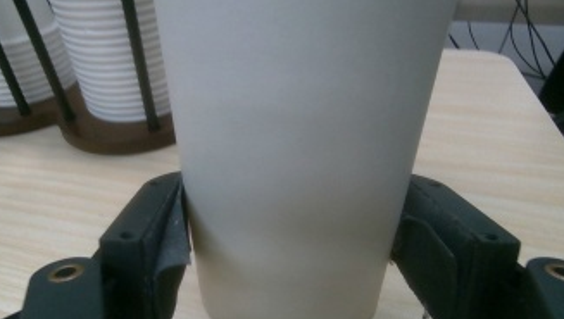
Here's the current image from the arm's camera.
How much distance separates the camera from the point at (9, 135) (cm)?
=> 24.8 cm
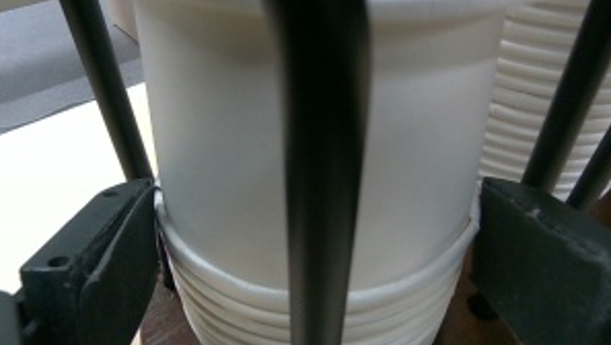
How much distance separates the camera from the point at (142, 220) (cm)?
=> 8.3 cm
